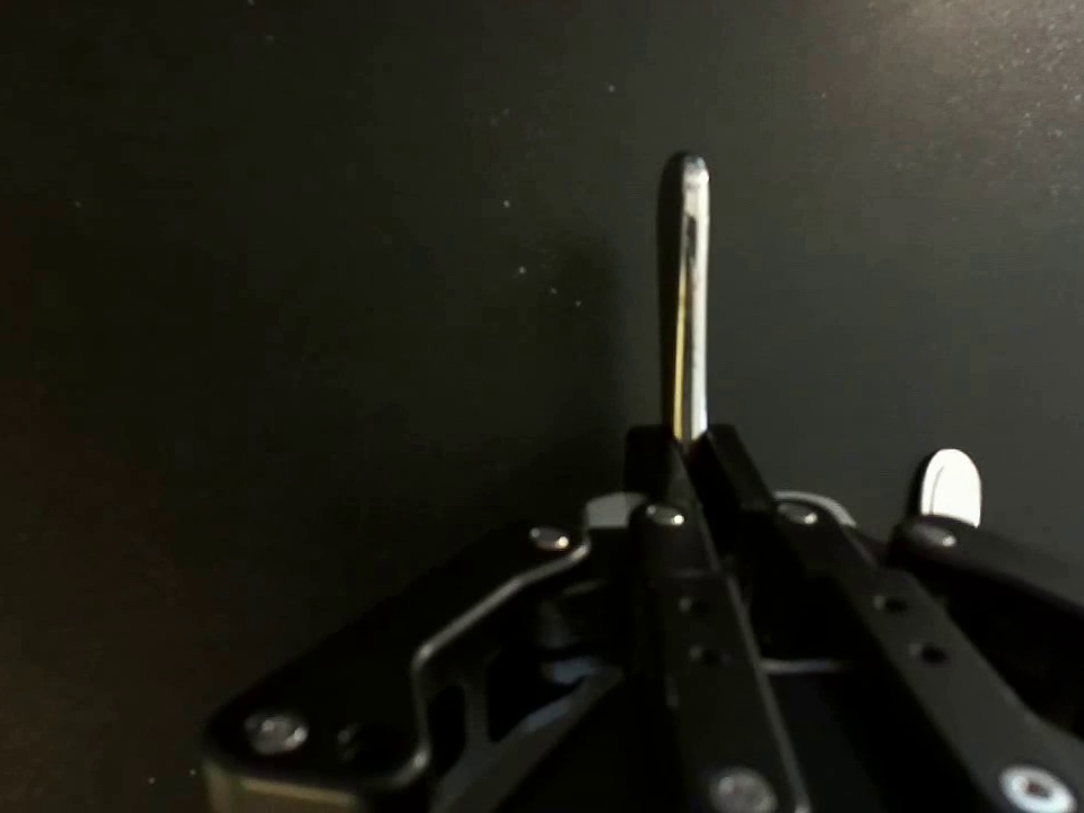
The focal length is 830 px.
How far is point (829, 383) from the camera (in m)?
0.206
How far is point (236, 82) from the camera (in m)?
0.178
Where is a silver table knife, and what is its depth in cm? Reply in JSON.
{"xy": [693, 295], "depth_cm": 16.9}
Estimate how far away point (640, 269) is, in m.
0.196
